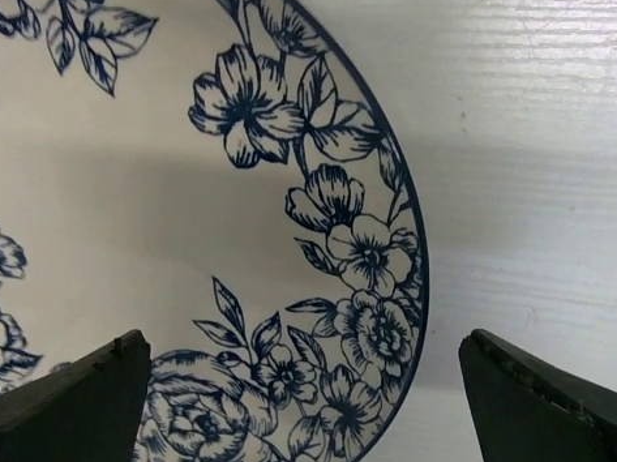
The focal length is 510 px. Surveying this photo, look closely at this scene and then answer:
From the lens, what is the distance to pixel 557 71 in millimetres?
158

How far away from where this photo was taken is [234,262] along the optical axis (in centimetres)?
17.3

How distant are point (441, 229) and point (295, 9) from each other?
0.298 feet

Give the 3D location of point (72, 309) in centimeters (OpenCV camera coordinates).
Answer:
(-9.3, 3.1, 19.9)

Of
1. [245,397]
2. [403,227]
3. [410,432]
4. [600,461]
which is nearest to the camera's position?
[600,461]

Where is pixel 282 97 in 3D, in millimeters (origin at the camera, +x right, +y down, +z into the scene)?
(-7, -37, 146)

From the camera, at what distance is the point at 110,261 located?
0.190 metres

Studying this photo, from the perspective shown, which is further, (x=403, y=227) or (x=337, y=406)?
(x=337, y=406)

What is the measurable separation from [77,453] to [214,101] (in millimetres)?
101

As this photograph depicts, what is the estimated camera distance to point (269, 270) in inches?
6.68

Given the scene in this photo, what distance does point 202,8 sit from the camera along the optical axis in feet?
0.463

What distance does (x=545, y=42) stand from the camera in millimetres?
156

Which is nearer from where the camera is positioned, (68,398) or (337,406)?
(68,398)

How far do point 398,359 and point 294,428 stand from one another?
5.5 centimetres

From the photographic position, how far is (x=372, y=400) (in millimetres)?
162

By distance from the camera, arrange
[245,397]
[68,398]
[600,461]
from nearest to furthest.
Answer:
[600,461]
[68,398]
[245,397]

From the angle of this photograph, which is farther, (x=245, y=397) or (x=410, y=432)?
(x=410, y=432)

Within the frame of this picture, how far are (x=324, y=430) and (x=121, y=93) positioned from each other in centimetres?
13.0

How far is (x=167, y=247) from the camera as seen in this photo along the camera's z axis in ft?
0.594

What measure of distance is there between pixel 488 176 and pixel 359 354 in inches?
2.88

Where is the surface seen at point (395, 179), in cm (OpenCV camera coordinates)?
(2.3, -1.3, 13.5)

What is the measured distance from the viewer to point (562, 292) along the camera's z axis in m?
0.180
